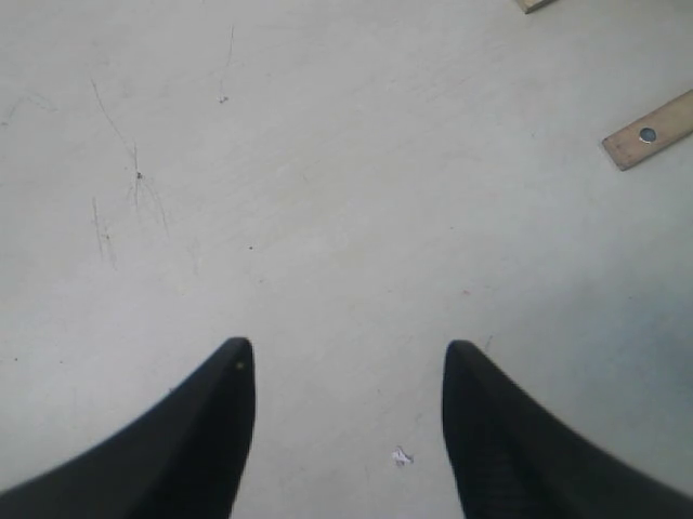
> distance camera the spot at pixel [146, 138]
Measure in cm.
Around 28.5 cm.
> need distance the spot at pixel [313, 477] to the spot at pixel [50, 32]
Measure in cm.
Around 27.7 cm.
> Tell me the distance from the camera to the spot at pixel [365, 371]. Measure in cm.
Around 25.5 cm.
> how far away is the spot at pixel [365, 371] from the spot at pixel [297, 122]
Measure in cm.
Around 13.2 cm.
> Under 10 cm from the camera, the spot at pixel [674, 251]? True or false?
False.
> Measure how far the spot at pixel [149, 18] and the spot at pixel [674, 251] are from each other. Measure in cm.
Around 29.5 cm.
